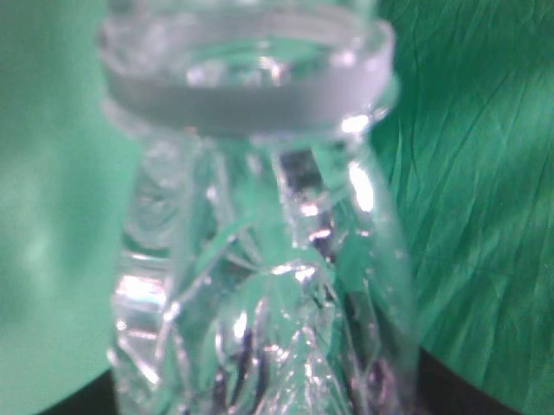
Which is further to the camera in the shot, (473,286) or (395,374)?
(473,286)

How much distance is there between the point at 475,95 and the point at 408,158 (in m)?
0.083

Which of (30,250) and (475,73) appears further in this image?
(475,73)

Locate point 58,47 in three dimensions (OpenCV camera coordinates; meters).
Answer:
(-0.074, -0.049, 0.144)

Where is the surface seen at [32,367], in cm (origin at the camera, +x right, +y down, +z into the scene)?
(-9.5, 6.8, 16.5)

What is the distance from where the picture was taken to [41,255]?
157mm

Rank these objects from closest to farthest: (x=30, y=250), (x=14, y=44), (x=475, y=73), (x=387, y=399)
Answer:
1. (x=387, y=399)
2. (x=14, y=44)
3. (x=30, y=250)
4. (x=475, y=73)

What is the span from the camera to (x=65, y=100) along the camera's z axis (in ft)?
0.494

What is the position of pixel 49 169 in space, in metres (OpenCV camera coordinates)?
(-0.081, -0.008, 0.151)

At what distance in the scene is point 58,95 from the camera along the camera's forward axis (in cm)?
14.8

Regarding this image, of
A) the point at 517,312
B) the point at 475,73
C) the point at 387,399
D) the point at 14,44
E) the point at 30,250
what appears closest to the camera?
the point at 387,399

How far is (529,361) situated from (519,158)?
6.65 inches

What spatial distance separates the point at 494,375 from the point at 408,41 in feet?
1.033

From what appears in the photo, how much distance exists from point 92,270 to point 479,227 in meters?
0.321

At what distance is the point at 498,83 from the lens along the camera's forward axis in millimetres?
392

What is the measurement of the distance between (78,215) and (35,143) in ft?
0.113

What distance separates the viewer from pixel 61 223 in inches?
6.33

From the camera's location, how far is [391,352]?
83mm

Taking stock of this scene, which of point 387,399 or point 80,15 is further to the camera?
point 80,15

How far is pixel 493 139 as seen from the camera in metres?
0.384

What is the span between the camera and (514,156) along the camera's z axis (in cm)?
37.6

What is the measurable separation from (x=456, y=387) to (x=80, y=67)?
15.1cm

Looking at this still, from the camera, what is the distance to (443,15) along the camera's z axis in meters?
0.423
